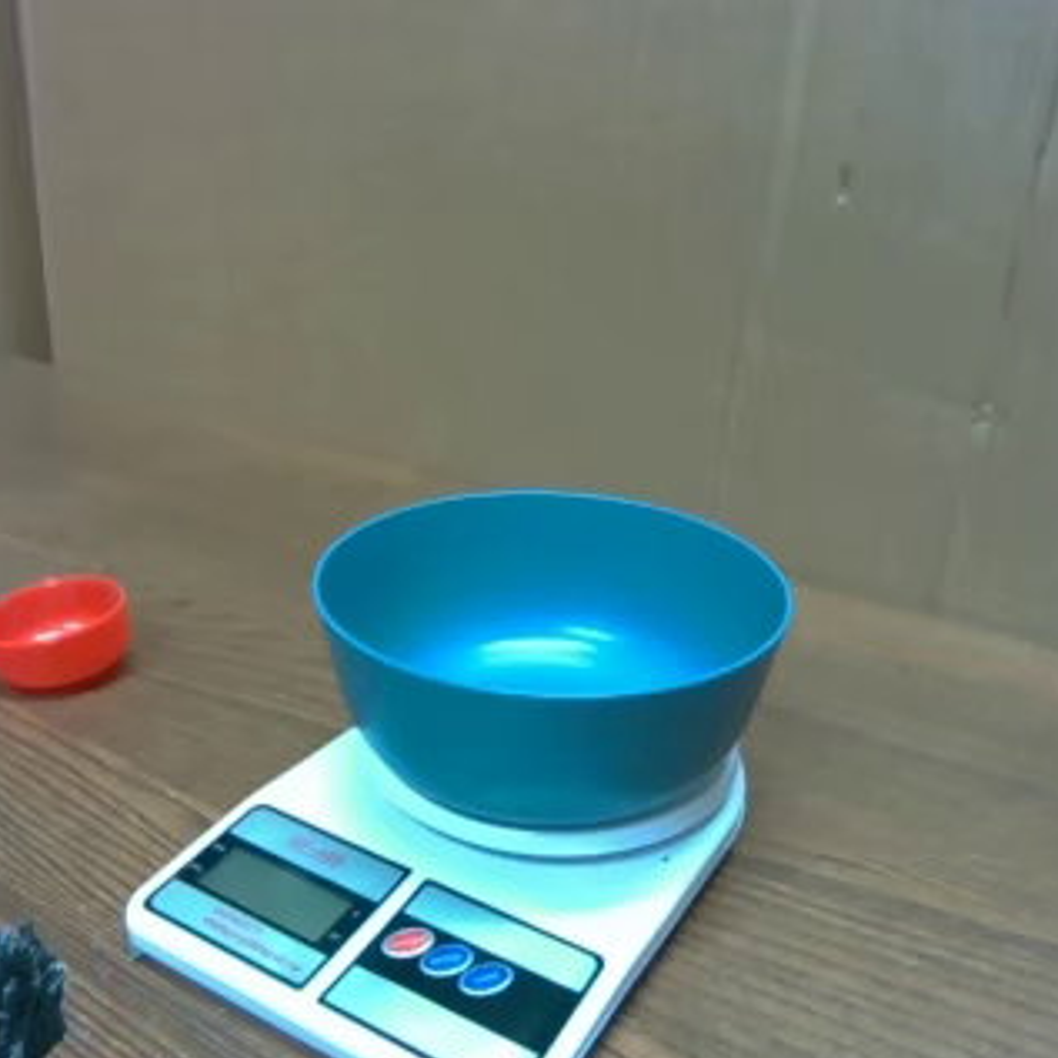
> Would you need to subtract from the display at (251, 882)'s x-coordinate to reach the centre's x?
No
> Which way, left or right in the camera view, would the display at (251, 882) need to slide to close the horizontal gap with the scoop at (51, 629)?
Left
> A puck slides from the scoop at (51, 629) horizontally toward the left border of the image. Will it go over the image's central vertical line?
No
